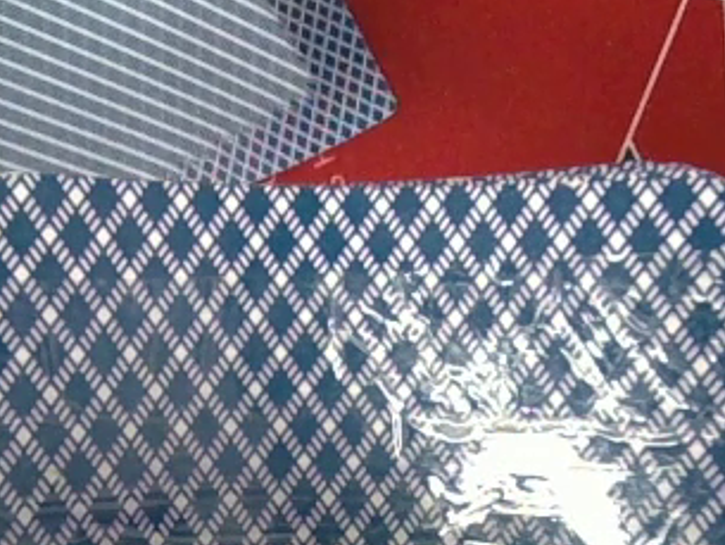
> Quick one: depth of the spot at pixel x=488, y=210? Measure in cm.
approx. 6.9 cm
> Which sits in front relative to the camera, the spot at pixel x=576, y=53 or the spot at pixel x=122, y=236?
the spot at pixel x=122, y=236
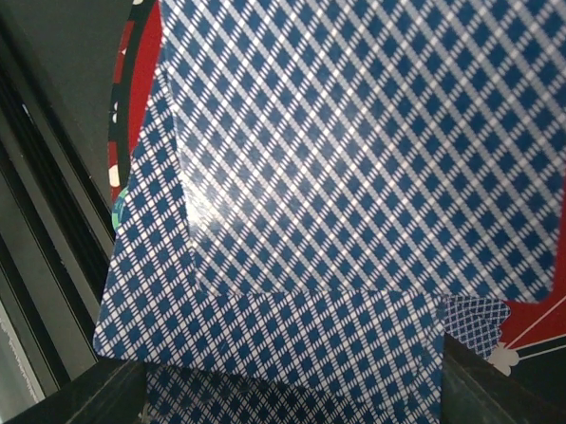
> Quick one: depth of the spot at pixel x=529, y=119? Measure in cm.
approx. 5.7 cm
> Which sits in front relative to the camera, the spot at pixel x=535, y=358 or the spot at pixel x=381, y=119?
the spot at pixel x=381, y=119
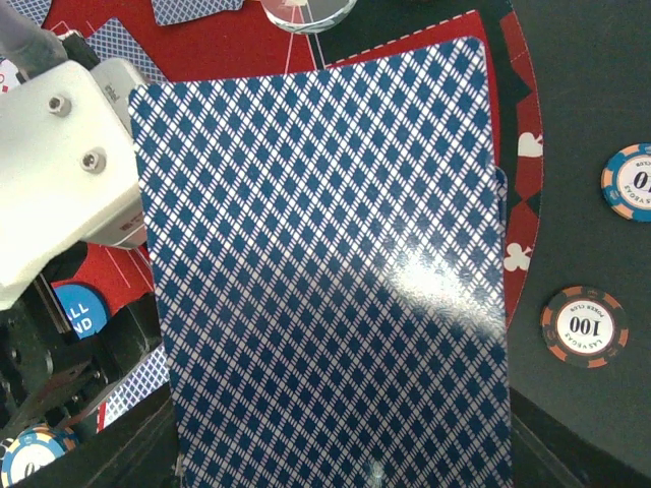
> Quick one: depth of the spot at pixel x=627, y=224? Measure in cm.
approx. 19.9 cm
> Which sits in front relative to the camera, the spot at pixel x=302, y=439 or the spot at pixel x=539, y=106?
the spot at pixel x=302, y=439
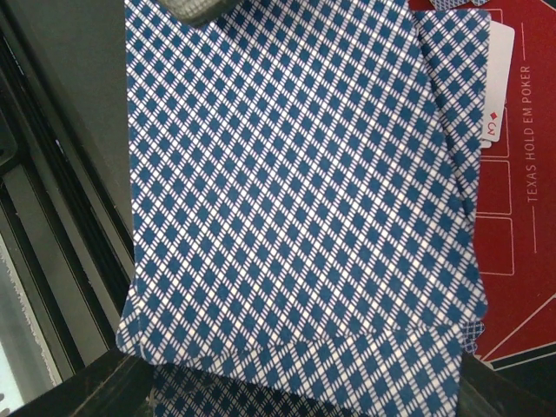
> Quick one: depth of the spot at pixel x=122, y=284? Measure in cm.
approx. 24.8 cm
> Which sits in front relative to the camera, the spot at pixel x=182, y=200 or the spot at pixel x=515, y=87?
the spot at pixel x=182, y=200
